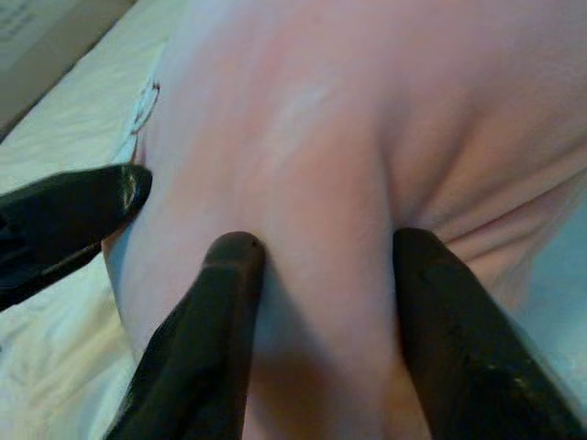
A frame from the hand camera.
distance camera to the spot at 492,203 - 92 mm
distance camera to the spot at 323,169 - 87 mm
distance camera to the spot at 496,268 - 95 mm
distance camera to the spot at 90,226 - 131 mm
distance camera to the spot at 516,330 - 62 mm
